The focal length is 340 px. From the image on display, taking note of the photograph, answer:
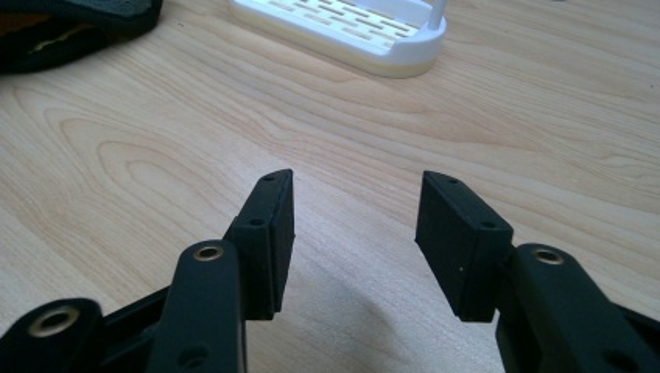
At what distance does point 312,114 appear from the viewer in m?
0.19

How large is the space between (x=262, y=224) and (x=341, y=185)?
0.09 metres

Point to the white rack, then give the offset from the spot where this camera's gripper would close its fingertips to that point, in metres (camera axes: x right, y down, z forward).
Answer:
(343, 34), offset (0.001, -0.109, 0.110)

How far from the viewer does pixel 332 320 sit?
12.4 cm

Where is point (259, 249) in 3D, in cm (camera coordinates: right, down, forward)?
(-1.5, 1.4, 7.4)

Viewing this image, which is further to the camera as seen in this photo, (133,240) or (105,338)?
(133,240)

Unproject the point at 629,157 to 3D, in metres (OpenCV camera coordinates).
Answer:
(0.169, -0.017, 0.189)

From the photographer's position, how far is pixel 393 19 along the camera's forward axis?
0.804 ft

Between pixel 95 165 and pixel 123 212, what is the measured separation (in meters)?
0.03

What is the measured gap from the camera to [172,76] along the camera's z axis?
205 mm

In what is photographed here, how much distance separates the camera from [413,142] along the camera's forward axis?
0.18m

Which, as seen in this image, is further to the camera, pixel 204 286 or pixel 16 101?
pixel 16 101

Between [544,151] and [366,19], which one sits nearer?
[544,151]

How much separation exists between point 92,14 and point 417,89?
0.20m

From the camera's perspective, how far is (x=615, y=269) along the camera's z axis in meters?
0.14

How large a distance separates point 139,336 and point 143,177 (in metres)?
0.11

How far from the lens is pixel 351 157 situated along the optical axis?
0.17 meters

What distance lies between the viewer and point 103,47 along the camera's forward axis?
219mm
